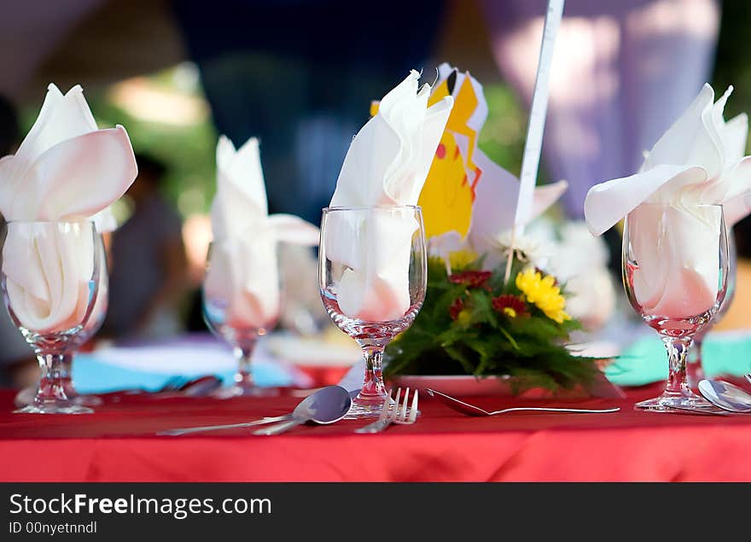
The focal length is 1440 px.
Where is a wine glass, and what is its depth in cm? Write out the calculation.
Position in the image: (373, 284)
Endpoints: (369, 416), (373, 207)
Apparent size = sqrt((373 - 369)^2 + (416 - 207)^2) = 209 px
Physical size ≈ 16.0 cm
Distance = focal length * physical size / apparent size = 1440 * 16.0 / 209 = 110.2 cm
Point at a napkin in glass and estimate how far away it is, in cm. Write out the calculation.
Position in the image: (383, 184)
Endpoints: (358, 317), (412, 70)
Apparent size = sqrt((412 - 358)^2 + (317 - 70)^2) = 253 px
Physical size ≈ 19.6 cm
Distance = focal length * physical size / apparent size = 1440 * 19.6 / 253 = 111.6 cm
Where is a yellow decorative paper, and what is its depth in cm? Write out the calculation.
Position in the image: (469, 172)
Endpoints: (442, 65), (490, 246)
Apparent size = sqrt((490 - 442)^2 + (246 - 65)^2) = 187 px
Physical size ≈ 17.7 cm
Distance = focal length * physical size / apparent size = 1440 * 17.7 / 187 = 136.3 cm
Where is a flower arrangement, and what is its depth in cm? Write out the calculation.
Position in the image: (491, 327)
Endpoints: (418, 315), (594, 359)
Apparent size = sqrt((594 - 418)^2 + (359 - 315)^2) = 181 px
Physical size ≈ 16.1 cm
Distance = focal length * physical size / apparent size = 1440 * 16.1 / 181 = 128.1 cm
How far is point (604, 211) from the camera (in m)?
1.104
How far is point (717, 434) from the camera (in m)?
1.044
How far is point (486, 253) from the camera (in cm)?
136.1
